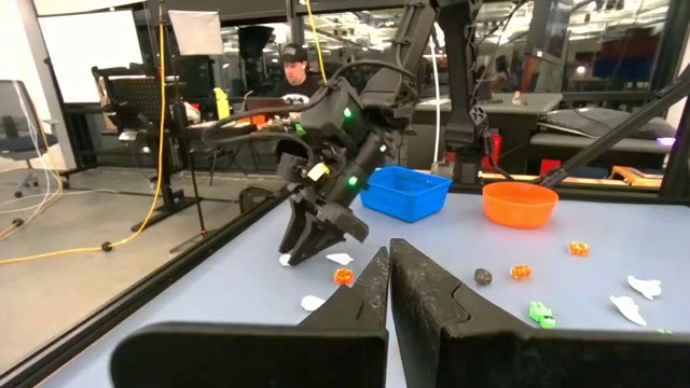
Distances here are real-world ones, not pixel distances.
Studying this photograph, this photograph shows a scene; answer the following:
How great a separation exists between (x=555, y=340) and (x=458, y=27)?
0.64 metres

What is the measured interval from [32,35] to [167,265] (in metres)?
4.15

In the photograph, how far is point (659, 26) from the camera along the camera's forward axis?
2.94m

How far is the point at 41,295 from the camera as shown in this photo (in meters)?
1.75

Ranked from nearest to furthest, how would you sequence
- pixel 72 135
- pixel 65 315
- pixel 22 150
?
pixel 65 315
pixel 22 150
pixel 72 135

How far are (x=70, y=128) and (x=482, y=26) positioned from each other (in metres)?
4.33

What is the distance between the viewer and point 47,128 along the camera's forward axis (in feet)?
11.05

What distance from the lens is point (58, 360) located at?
312mm

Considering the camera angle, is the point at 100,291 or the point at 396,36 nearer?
the point at 396,36

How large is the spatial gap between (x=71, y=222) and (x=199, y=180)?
3.946ft

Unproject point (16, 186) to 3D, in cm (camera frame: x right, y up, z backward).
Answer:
(-318.5, 10.4, -332.1)

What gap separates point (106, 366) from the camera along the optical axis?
1.011 feet

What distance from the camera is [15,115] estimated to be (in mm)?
2917

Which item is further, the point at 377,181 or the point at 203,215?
the point at 203,215

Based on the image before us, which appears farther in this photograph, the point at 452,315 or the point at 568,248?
the point at 568,248

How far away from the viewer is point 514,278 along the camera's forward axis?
0.42m

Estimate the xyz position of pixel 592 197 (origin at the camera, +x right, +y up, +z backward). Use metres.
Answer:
(0.472, 0.000, -0.669)

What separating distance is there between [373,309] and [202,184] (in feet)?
12.43

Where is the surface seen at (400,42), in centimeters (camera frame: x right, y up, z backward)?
(7.4, 21.8, -48.9)

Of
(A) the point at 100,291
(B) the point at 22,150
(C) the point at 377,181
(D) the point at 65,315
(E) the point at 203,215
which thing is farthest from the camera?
(B) the point at 22,150

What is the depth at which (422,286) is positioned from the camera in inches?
2.90

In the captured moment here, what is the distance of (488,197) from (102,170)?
4.66 m

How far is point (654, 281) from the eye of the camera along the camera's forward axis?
39.6 cm
